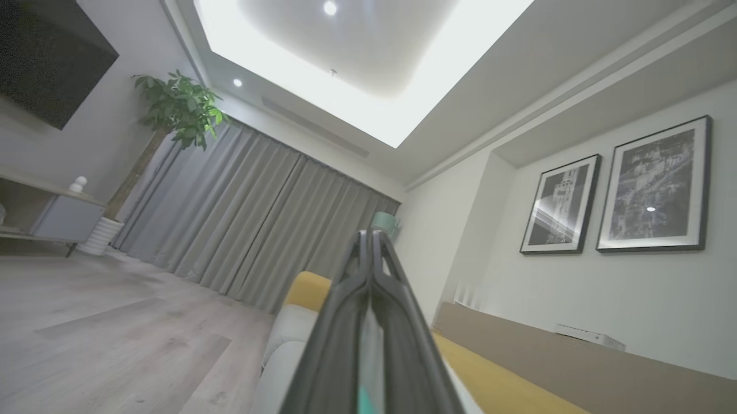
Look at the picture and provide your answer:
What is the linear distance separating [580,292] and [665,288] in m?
0.358

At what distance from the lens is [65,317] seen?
134.6cm

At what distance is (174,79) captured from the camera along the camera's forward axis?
9.135ft

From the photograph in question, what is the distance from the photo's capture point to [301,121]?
3.683 meters

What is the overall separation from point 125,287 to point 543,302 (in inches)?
115.23

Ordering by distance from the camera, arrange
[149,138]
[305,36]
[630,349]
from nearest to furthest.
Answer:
[630,349], [305,36], [149,138]

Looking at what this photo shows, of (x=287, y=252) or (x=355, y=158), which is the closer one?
(x=287, y=252)

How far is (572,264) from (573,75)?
3.905 feet

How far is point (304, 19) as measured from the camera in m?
2.302

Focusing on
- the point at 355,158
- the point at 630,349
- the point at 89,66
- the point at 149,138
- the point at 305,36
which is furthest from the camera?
the point at 355,158

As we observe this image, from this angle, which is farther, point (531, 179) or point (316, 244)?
point (316, 244)

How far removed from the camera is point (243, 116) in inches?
145.03

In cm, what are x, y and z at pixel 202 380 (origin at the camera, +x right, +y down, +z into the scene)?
(-84.0, 82.4, 139.5)

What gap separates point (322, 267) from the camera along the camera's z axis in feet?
12.248

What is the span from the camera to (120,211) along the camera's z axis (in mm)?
2771

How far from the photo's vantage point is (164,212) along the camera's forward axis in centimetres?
330.9

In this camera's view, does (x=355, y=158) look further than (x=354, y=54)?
Yes

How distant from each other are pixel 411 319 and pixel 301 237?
375.7 cm

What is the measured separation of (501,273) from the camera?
1.937m

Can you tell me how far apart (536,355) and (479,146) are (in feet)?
6.065

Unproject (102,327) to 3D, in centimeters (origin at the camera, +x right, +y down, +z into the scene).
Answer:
(-140.5, 57.7, 142.2)

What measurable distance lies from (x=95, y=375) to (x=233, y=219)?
259.2 cm

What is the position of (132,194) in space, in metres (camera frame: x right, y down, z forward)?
(-2.584, -0.275, 3.001)
